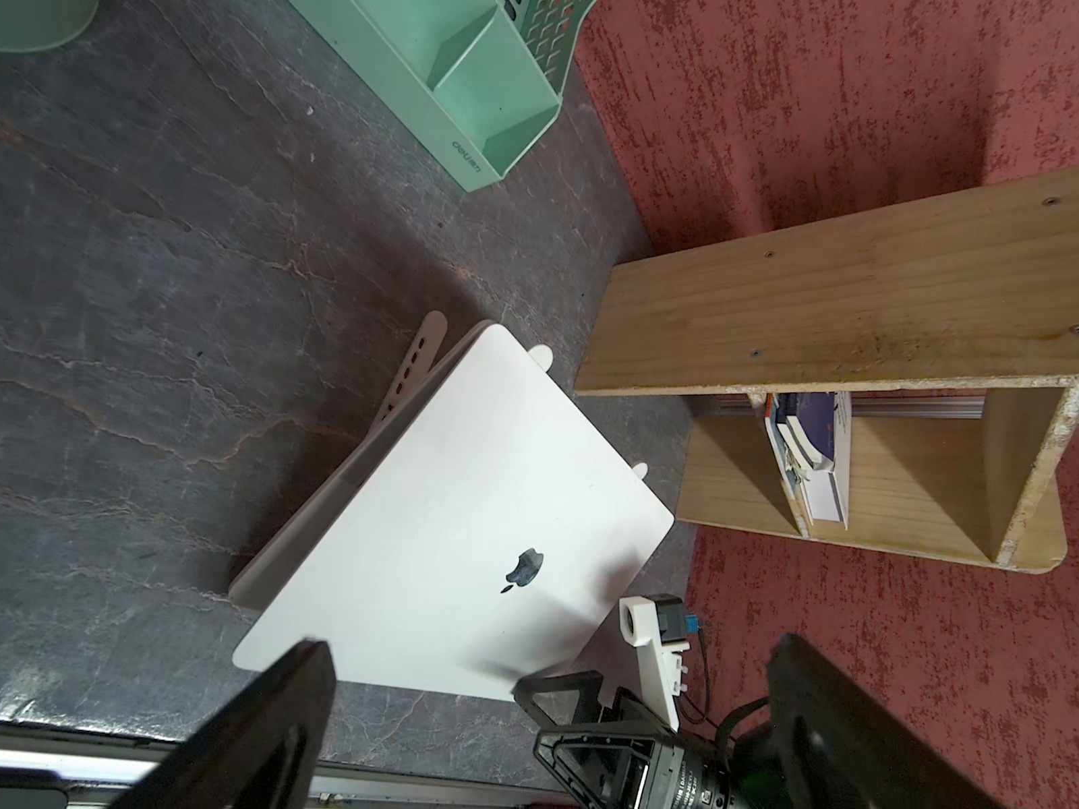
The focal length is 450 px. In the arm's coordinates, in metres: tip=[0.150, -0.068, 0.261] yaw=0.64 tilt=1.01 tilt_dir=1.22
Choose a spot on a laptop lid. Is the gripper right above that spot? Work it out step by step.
Laptop lid: at (439, 547)
Where the gripper would land: (173, 505)
Offset right in the image ≈ 0.113 m
Offset up in the image ≈ -0.032 m
Image right, in the arm's axes = (cos(yaw), sin(yaw)) = (cos(0.64), sin(0.64)) = (0.802, 0.597)
Image up, in the arm's axes = (-sin(yaw), cos(yaw)) = (-0.597, 0.802)
Move = offset right × image right + offset up × image up = 0.113 × (0.802, 0.597) + (-0.032) × (-0.597, 0.802) = (0.110, 0.042) m
Target = tip + move = (0.150, -0.068) + (0.110, 0.042) = (0.260, -0.026) m
Length of the move = √(0.110² + 0.042²) = 0.118 m
Lined up (within 0.02 m)? 0.118 ≥ 0.02, so no
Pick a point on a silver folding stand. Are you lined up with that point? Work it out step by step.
Silver folding stand: at (412, 365)
Where the gripper would land: (173, 505)
Offset right in the image ≈ 0.152 m
Offset up in the image ≈ 0.084 m
Image right, in the arm's axes = (cos(yaw), sin(yaw)) = (cos(0.64), sin(0.64)) = (0.802, 0.597)
Image up, in the arm's axes = (-sin(yaw), cos(yaw)) = (-0.597, 0.802)
Move = offset right × image right + offset up × image up = 0.152 × (0.802, 0.597) + 0.084 × (-0.597, 0.802) = (0.072, 0.158) m
Target = tip + move = (0.150, -0.068) + (0.072, 0.158) = (0.222, 0.090) m
Length of the move = √(0.072² + 0.158²) = 0.174 m
Lined up (within 0.02 m)? 0.174 ≥ 0.02, so no
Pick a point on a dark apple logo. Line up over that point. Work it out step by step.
Dark apple logo: at (523, 568)
Where the gripper would land: (173, 505)
Offset right in the image ≈ 0.189 m
Offset up in the image ≈ -0.064 m
Image right, in the arm's axes = (cos(yaw), sin(yaw)) = (cos(0.64), sin(0.64)) = (0.802, 0.597)
Image up, in the arm's axes = (-sin(yaw), cos(yaw)) = (-0.597, 0.802)
Move = offset right × image right + offset up × image up = 0.189 × (0.802, 0.597) + (-0.064) × (-0.597, 0.802) = (0.190, 0.062) m
Target = tip + move = (0.150, -0.068) + (0.190, 0.062) = (0.340, -0.006) m
Length of the move = √(0.190² + 0.062²) = 0.200 m
Lined up before moving (within 0.02 m)? 0.200 ≥ 0.02, so no
